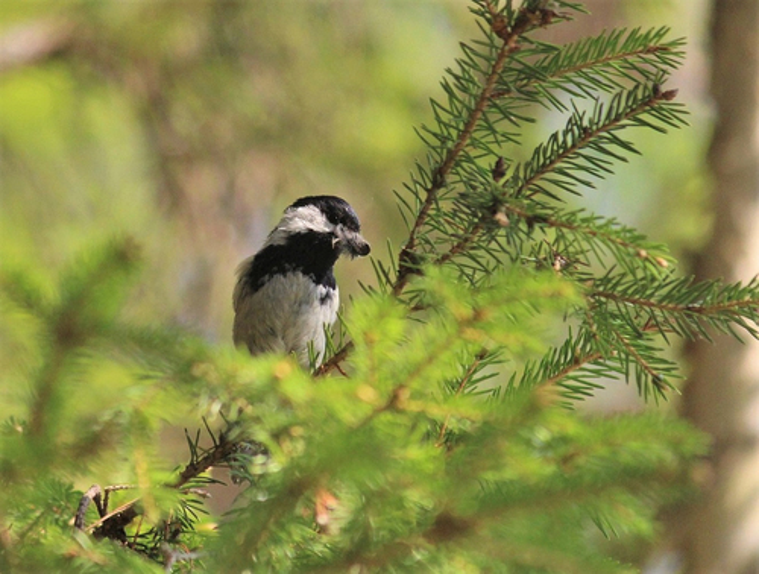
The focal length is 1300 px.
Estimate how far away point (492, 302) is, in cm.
25.2
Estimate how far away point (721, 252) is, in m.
0.48
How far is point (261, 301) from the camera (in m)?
0.43
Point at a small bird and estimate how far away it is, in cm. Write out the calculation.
Location: (296, 280)
Endpoints: (257, 354), (336, 198)
Size in pixels = √((336 − 257)² + (354 − 198)²) = 175 px
Real size ≈ 5.8 cm
Depth = focal length × real size ÷ size in pixels = 1300 × 5.8 ÷ 175 = 43.1 cm
